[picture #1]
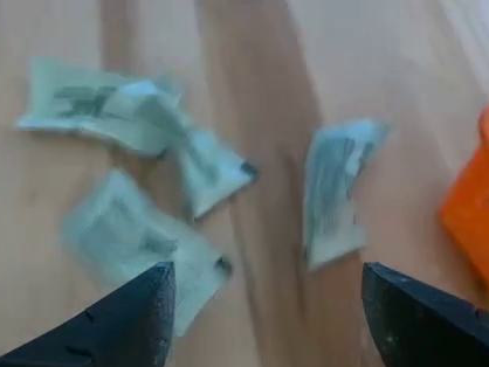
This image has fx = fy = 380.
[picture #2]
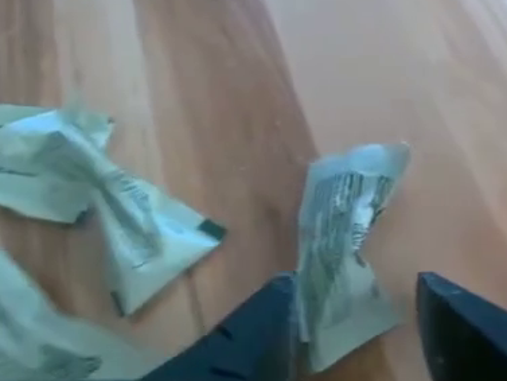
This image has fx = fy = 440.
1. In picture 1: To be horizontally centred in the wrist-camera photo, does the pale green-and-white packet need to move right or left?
right
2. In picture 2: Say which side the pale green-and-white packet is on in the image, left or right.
right
